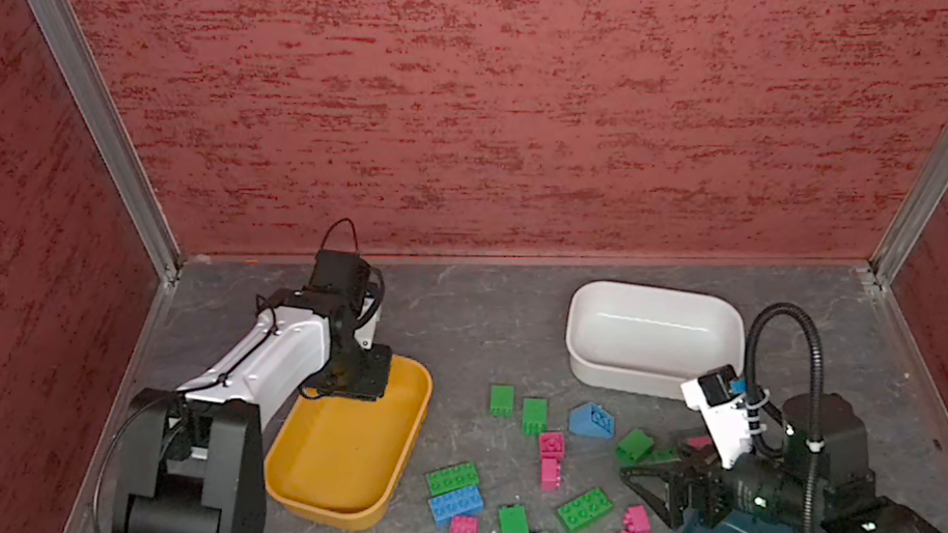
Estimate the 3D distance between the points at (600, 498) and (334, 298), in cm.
43.2
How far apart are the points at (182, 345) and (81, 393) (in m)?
0.160
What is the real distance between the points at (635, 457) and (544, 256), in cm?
43.5
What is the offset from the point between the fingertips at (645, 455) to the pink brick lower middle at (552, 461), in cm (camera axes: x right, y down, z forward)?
-8.8, 3.5, 16.7
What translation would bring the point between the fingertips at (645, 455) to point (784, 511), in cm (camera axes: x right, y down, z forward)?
10.1, 3.0, -12.7
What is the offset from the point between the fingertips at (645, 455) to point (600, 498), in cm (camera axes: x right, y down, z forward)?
-2.9, 7.8, 14.5
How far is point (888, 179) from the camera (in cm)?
116.6
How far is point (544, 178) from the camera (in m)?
1.150
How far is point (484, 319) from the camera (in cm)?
117.4
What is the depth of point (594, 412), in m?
1.023
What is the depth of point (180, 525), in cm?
53.4
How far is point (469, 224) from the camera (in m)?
1.227
